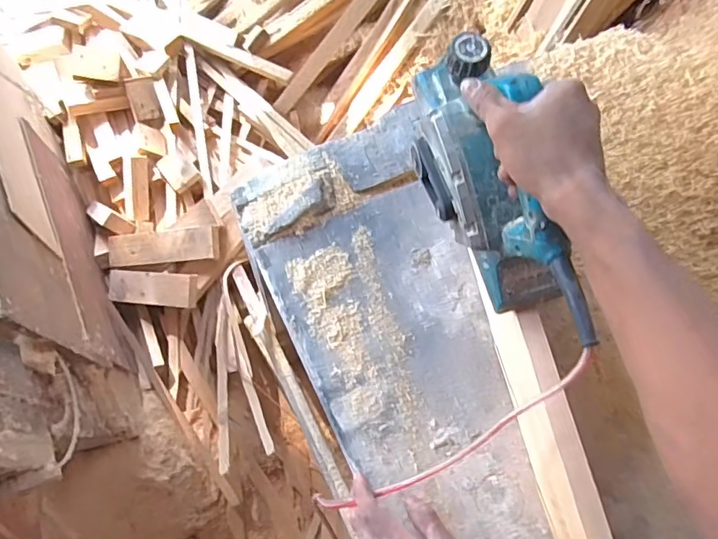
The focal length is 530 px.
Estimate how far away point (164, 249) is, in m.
1.081
